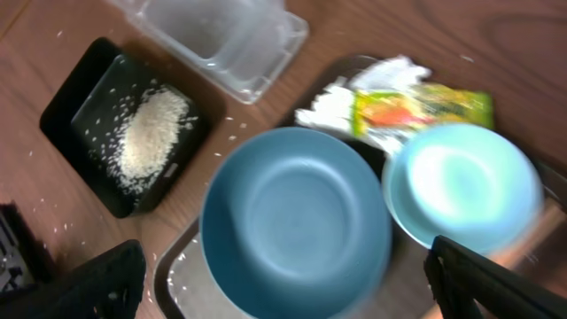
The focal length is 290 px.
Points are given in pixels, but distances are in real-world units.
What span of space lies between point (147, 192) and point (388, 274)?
0.310 meters

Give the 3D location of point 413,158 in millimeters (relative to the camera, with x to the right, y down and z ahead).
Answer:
(136, 0, 294)

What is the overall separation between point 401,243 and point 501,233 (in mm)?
88

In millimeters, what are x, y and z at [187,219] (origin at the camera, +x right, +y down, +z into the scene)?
(-127, 83, 391)

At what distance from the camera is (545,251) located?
0.263m

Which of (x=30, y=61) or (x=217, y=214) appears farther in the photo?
(x=30, y=61)

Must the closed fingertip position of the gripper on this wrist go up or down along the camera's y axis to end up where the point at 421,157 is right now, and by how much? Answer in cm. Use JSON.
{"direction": "up", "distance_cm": 3.6}

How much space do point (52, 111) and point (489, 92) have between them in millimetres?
627

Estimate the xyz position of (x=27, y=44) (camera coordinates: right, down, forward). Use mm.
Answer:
(-532, -239, 600)

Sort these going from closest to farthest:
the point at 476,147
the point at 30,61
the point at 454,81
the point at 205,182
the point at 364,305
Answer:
the point at 476,147
the point at 364,305
the point at 454,81
the point at 205,182
the point at 30,61

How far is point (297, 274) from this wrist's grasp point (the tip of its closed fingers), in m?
0.249

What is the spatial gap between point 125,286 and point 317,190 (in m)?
0.266

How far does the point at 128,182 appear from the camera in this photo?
431mm

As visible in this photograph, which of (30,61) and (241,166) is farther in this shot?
(30,61)

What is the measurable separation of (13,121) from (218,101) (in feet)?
1.501

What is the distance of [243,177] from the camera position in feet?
1.138

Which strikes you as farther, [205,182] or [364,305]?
[205,182]

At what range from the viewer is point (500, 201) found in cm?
25.9

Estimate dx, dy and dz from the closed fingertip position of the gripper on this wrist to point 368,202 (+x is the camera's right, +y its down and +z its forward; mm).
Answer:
(90, 10, 198)

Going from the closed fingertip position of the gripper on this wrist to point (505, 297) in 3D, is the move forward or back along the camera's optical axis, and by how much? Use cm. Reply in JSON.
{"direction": "back", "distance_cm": 3.1}

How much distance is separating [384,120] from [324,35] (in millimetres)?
158

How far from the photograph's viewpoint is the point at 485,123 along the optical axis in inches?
11.08

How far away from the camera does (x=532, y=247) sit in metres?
0.266

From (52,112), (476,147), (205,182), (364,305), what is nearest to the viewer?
(476,147)

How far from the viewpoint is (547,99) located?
29.1 centimetres

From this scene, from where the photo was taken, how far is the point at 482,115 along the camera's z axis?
282mm

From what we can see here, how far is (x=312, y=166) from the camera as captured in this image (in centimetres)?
33.7
